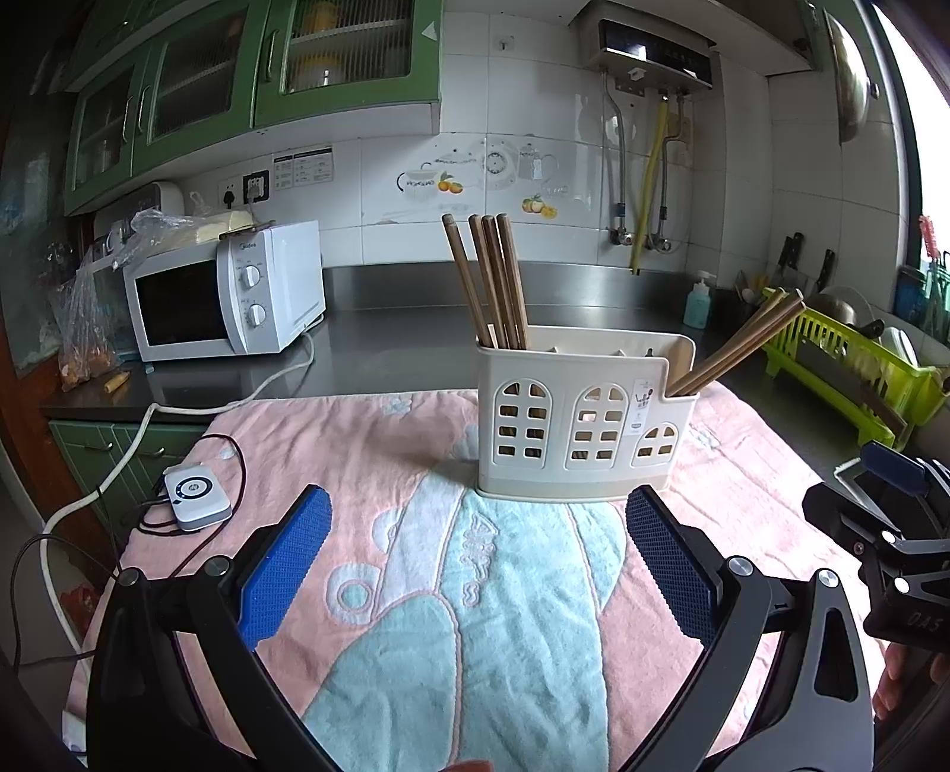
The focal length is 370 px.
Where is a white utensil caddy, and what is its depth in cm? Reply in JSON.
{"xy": [575, 414], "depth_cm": 27.8}
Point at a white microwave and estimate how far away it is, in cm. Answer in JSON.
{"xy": [242, 293], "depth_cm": 56.7}
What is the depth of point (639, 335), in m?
0.313
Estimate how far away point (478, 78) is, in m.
0.719
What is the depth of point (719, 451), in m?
0.372
